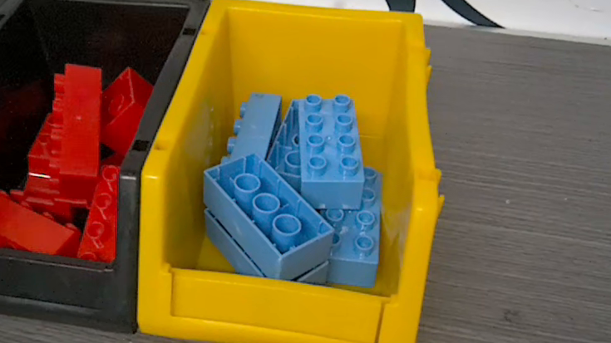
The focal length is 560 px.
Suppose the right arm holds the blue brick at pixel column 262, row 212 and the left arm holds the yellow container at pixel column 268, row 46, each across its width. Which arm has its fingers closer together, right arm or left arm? Right arm.
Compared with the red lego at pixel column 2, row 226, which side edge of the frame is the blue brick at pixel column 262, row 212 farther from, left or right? Left.
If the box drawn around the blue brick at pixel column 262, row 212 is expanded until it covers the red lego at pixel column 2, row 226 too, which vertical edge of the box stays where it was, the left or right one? Right.
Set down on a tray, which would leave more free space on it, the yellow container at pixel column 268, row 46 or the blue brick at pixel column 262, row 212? The blue brick.
